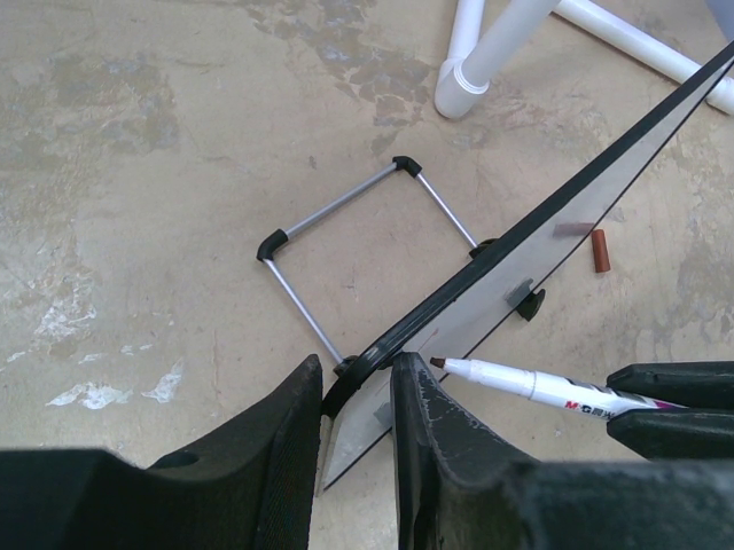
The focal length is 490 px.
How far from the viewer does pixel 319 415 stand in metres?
0.126

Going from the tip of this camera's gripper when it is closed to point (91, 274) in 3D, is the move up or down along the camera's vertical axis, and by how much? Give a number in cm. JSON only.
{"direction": "up", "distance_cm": 2.6}

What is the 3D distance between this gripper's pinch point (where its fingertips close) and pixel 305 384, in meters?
0.039

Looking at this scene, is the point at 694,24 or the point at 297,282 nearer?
the point at 297,282

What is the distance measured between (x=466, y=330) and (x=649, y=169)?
0.433m

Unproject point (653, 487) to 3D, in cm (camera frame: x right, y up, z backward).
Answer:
(1.9, -1.4, -3.2)

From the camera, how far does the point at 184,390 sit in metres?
0.311

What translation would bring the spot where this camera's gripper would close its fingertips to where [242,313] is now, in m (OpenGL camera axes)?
(-0.083, 0.000, -0.188)

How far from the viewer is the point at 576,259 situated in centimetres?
44.2

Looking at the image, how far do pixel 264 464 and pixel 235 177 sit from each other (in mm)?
317

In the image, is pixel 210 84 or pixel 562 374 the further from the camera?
pixel 562 374

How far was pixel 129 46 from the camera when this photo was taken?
0.365 m

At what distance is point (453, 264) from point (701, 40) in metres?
0.515

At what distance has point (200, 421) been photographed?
309mm

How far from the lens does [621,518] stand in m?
0.031

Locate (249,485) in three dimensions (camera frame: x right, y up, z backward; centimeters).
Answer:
(-1.5, -2.6, -6.2)

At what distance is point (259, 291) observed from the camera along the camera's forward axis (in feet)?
1.127

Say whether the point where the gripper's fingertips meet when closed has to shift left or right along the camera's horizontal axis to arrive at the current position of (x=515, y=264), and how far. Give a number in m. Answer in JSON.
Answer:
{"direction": "right", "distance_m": 0.053}

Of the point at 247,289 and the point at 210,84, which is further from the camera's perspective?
the point at 210,84

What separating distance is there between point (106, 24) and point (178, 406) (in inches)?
10.92

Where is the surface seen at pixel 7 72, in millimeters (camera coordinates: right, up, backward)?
(-235, 132, -333)

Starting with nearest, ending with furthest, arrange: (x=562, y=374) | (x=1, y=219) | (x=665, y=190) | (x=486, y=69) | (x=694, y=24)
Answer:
(x=1, y=219) < (x=486, y=69) < (x=562, y=374) < (x=665, y=190) < (x=694, y=24)

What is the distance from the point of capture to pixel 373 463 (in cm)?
33.5

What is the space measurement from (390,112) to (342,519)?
0.318 m

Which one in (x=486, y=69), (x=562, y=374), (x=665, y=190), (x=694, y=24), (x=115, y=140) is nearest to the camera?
(x=115, y=140)

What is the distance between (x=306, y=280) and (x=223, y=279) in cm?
5.7

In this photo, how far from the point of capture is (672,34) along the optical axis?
59.6 centimetres
